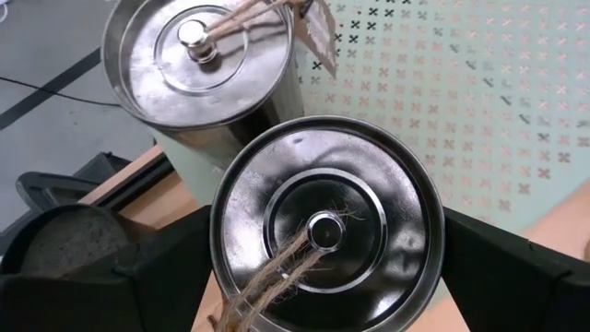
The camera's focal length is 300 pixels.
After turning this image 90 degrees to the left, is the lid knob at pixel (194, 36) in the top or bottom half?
bottom
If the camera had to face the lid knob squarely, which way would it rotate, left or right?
left
